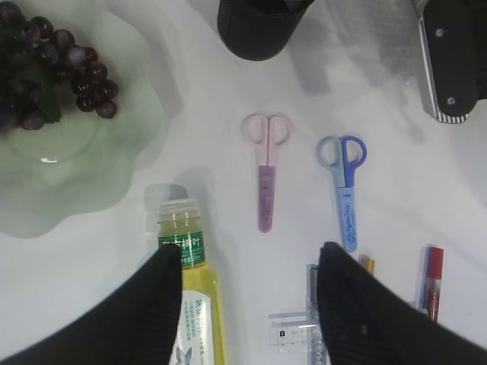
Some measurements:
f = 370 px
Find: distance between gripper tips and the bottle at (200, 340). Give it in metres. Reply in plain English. Straight-line range from the fingertips to the bottle at (200, 340): 0.222 m.
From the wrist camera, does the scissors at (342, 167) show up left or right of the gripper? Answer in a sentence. To grasp the scissors at (342, 167), the jaws have to slide right.
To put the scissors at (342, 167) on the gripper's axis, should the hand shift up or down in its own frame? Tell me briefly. It's down in the gripper's frame.
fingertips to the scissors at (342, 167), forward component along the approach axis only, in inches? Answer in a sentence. The approach-axis offset between the TCP and the scissors at (342, 167) is 10.8 in.
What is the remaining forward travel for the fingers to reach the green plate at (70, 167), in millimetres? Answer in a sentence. Along where the gripper points, the separation between its tips and the green plate at (70, 167) is 236 mm.
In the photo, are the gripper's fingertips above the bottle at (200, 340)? Yes.
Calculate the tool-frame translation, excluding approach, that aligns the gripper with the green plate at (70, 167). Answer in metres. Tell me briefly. It's 0.170 m left and 0.055 m down.
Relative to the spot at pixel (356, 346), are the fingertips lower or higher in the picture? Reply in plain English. The fingertips are higher in the picture.
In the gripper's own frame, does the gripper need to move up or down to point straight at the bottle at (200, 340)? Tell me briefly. The gripper should go down.
